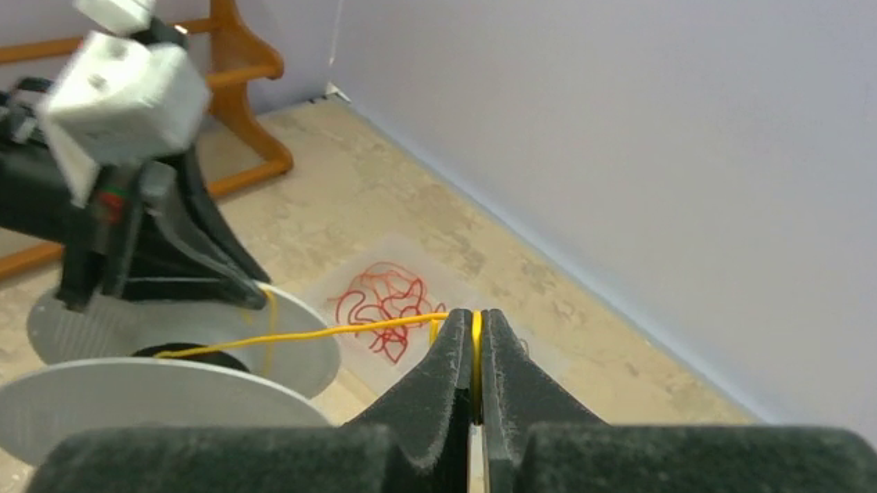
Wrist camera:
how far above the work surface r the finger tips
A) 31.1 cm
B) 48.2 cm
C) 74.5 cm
B)
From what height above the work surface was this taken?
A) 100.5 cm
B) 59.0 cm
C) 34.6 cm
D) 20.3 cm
B)
